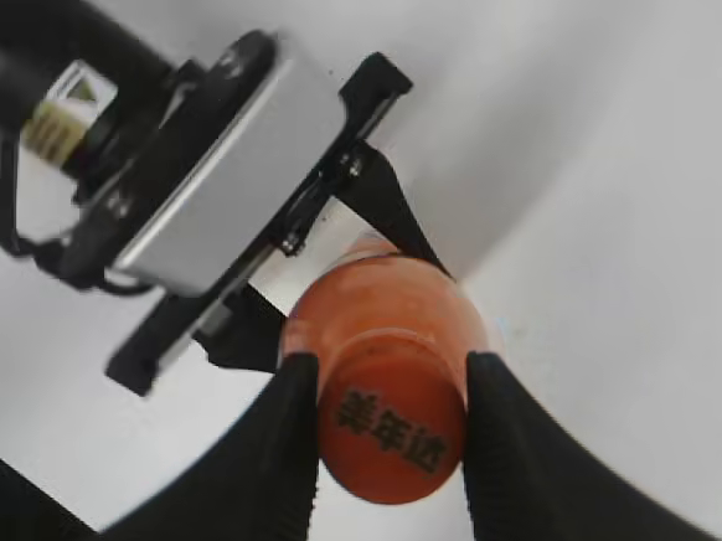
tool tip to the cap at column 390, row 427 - 1 cm
